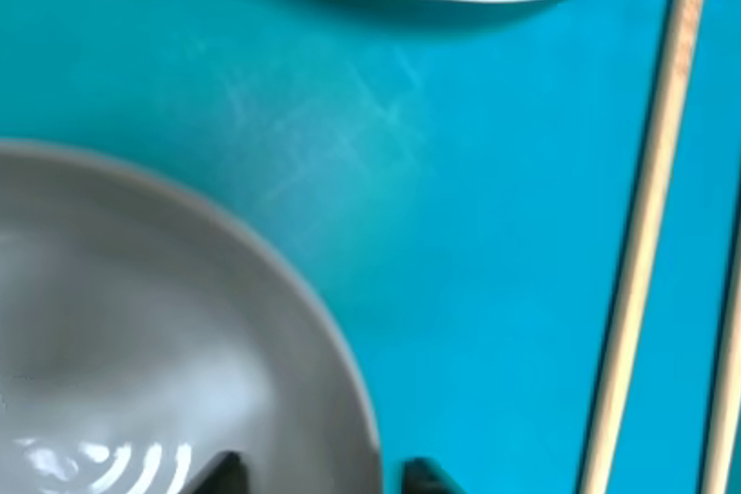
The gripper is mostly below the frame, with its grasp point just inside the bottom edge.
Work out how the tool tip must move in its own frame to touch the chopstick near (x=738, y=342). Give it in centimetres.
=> 12.9 right / 2.7 down / 8.4 forward
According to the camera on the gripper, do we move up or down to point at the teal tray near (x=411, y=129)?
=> up
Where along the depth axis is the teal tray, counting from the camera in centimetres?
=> 15.5
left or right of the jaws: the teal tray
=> right
